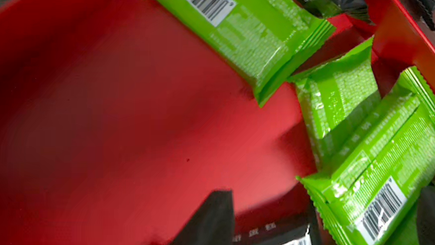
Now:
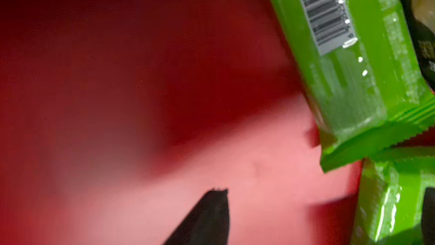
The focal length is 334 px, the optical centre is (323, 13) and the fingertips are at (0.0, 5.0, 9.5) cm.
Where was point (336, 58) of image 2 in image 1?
[228, 24]
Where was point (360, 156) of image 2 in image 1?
[281, 83]
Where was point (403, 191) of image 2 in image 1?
[325, 93]
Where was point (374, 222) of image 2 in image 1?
[315, 126]
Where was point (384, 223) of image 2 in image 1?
[323, 123]
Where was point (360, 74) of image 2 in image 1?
[251, 26]
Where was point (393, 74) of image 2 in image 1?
[277, 16]
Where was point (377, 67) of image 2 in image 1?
[262, 16]
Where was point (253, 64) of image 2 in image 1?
[180, 58]
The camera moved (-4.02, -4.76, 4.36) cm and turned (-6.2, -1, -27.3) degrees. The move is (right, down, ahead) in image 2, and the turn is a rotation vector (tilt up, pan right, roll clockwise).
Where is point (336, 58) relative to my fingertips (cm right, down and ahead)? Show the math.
Match in image 1: (228, 24)
Lens distortion: small
With the camera's turn undone = (228, 24) rotated by (6.2, 1, 27.3) degrees = (247, -55)
Disparity in y = -55 - 58 = -113 px
Pixels from centre = -55 - 13 = -68 px
Depth = (focal length · move down - pixels from centre · move ahead) / disparity = (334 · (-4.76) - (-68) · 4.36) / (-113) = (-1589.84 - (-296.48)) / (-113) = -1293.36 / (-113) = 11.4 cm
Right of the camera = (x - centre x) · depth / focal length = (336 - 323) · 11.4 / 334 = 0.4 cm
Down from the camera = (y - centre y) · depth / focal length = (58 - 13) · 11.4 / 334 = 1.5 cm
From the fingertips = (right, down, depth) - fingertips = (0.4, 1.5, 11.4) - (0.0, 5.0, 9.5) = (0.4, -3.5, 1.9) cm
Between the fingers? no
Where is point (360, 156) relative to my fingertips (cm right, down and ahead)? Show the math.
Match in image 1: (281, 83)
Lens distortion: small
With the camera's turn undone = (281, 83) rotated by (6.2, 1, 27.3) degrees = (269, 22)
Disparity in y = 22 - 156 = -134 px
Pixels from centre = 22 - 13 = 9 px
Depth = (focal length · move down - pixels from centre · move ahead) / disparity = (334 · (-4.76) - 9 · 4.36) / (-134) = (-1589.84 - 39.24) / (-134) = -1629.08 / (-134) = 12.2 cm
Right of the camera ≈ 1.3 cm
Down from the camera ≈ 4.9 cm
From the fingertips = (right, down, depth) - fingertips = (1.3, 4.9, 12.2) - (0.0, 5.0, 9.5) = (1.3, -0.1, 2.7) cm
Between the fingers? no
